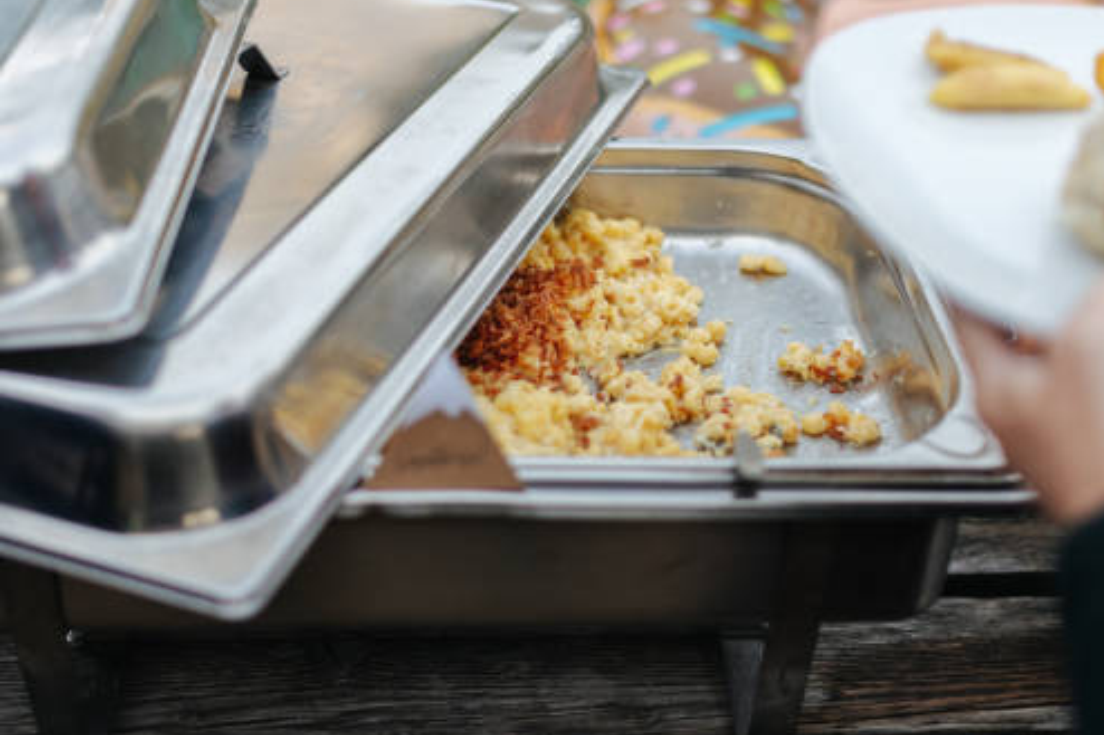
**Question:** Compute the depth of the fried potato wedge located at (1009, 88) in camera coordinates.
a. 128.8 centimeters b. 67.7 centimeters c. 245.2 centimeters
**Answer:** b.

